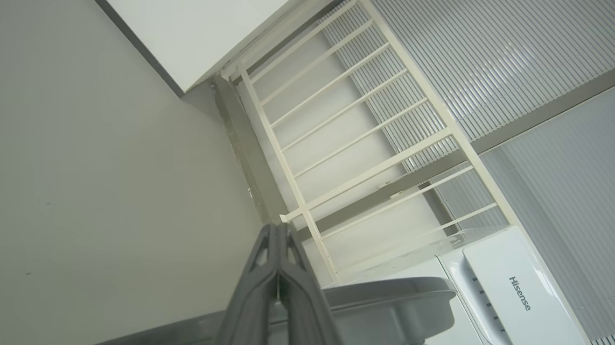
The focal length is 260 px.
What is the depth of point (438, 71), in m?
1.195
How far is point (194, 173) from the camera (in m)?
1.197
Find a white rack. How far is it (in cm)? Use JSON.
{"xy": [450, 132], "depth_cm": 110.6}
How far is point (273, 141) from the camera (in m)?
1.490
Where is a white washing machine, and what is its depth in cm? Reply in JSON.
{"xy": [515, 343], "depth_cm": 38.4}
